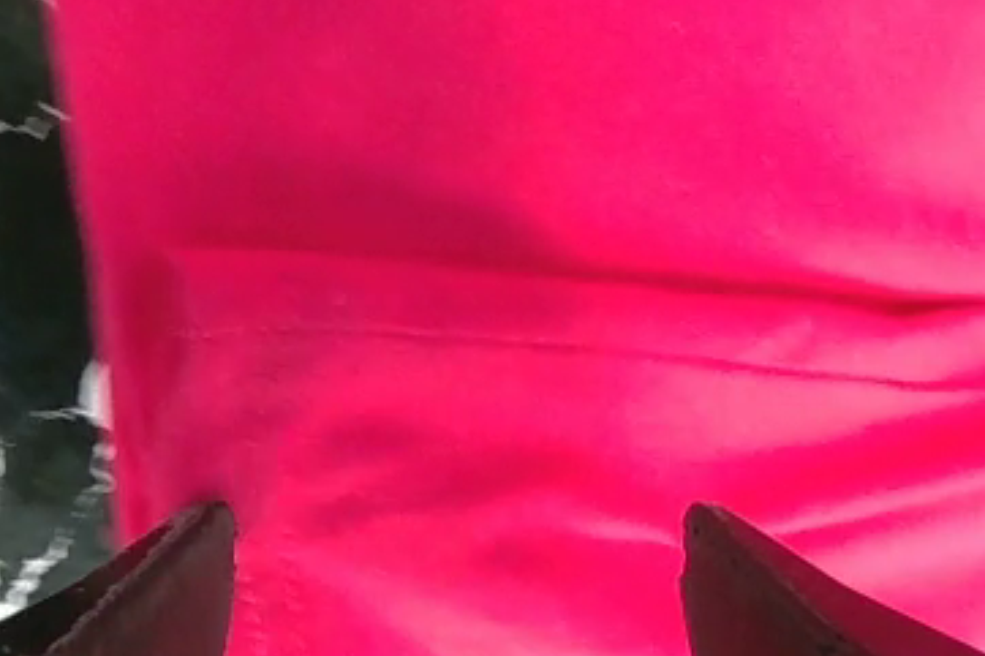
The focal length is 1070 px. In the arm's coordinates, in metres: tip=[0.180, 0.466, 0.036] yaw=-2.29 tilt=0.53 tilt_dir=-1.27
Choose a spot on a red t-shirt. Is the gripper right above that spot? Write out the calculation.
Red t-shirt: at (670, 55)
Spot straight below the gripper: (420, 477)
Gap right in the image ≈ 0.039 m
Gap up in the image ≈ 0.061 m
Image right, in the arm's axes = (cos(yaw), sin(yaw)) = (cos(-2.29), sin(-2.29)) = (-0.659, -0.752)
Image up, in the arm's axes = (-sin(yaw), cos(yaw)) = (0.752, -0.659)
Move = gap right · image right + gap up · image up = 0.039 · (-0.659, -0.752) + 0.061 · (0.752, -0.659) = (0.020, -0.070) m
New position = tip + move = (0.180, 0.466) + (0.020, -0.070) = (0.200, 0.396) m
Length of the move = √(0.020² + (-0.070)²) = 0.073 m
Lined up (within 0.02 m)? 0.073 ≥ 0.02, so no
